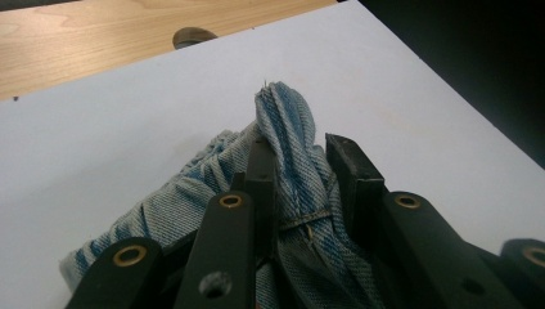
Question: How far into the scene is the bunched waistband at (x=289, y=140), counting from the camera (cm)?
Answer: Estimated at 9.9 cm.

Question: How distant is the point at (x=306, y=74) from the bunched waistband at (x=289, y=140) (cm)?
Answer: Roughly 19.4 cm in a straight line.

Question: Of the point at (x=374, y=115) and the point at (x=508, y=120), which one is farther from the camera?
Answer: The point at (x=508, y=120).

